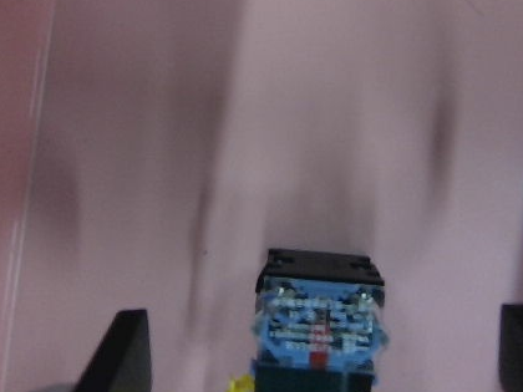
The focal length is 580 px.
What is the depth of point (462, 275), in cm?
18.3
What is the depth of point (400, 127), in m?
0.181
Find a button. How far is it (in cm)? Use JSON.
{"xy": [319, 327], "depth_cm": 15.3}
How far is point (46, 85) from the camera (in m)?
0.179
